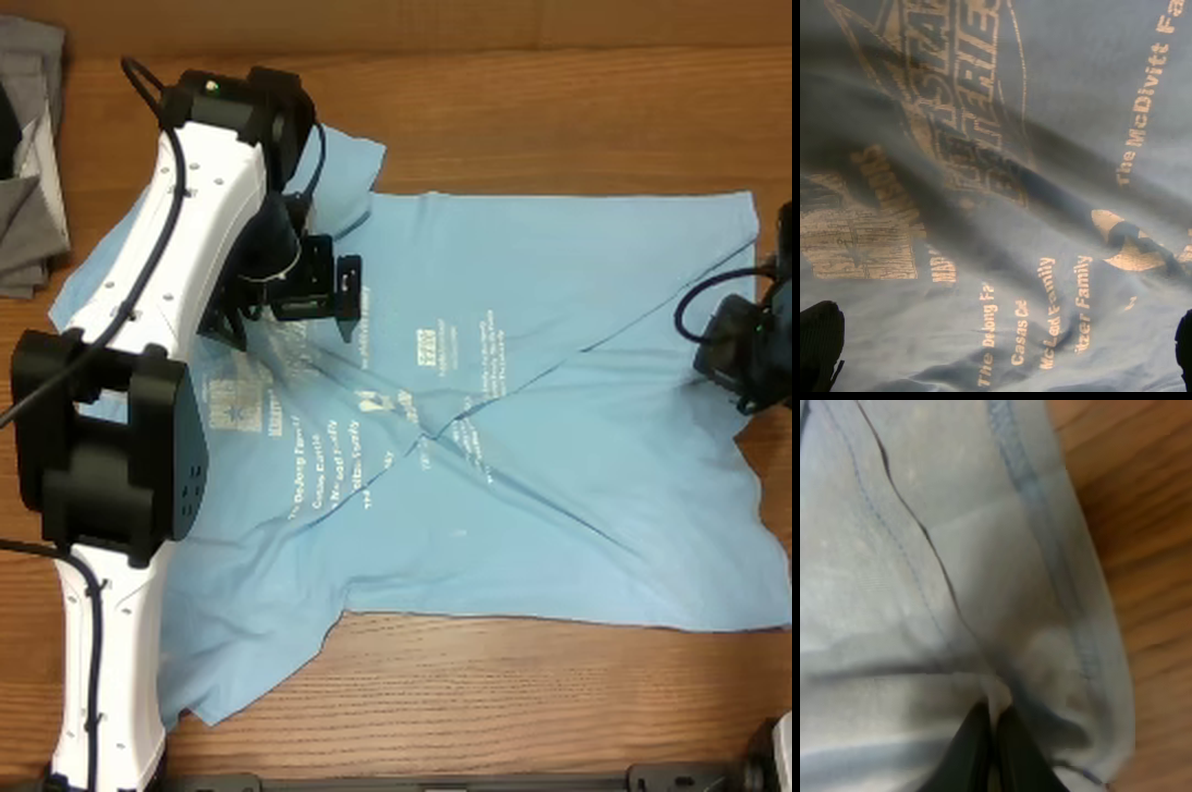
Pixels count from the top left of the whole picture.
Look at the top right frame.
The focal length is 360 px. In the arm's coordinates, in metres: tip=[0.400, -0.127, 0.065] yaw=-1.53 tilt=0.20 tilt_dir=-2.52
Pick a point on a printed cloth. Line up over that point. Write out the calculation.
Printed cloth: at (1022, 186)
Where the gripper would land: (992, 181)
Gap right in the image ≈ 0.013 m
Gap up in the image ≈ -0.004 m
Image right, in the arm's axes = (cos(yaw), sin(yaw)) = (cos(-1.53), sin(-1.53)) = (0.041, -0.999)
Image up, in the arm's axes = (-sin(yaw), cos(yaw)) = (0.999, 0.041)
Move = gap right * image right + gap up * image up = 0.013 * (0.041, -0.999) + (-0.004) * (0.999, 0.041) = (-0.003, -0.013) m
Goal = tip + move = (0.400, -0.127) + (-0.003, -0.013) = (0.397, -0.140) m
Distance to move = sqrt((-0.003)^2 + (-0.013)^2) = 0.013 m
Lined up already (within 0.02 m)? 0.013 < 0.02, so yes
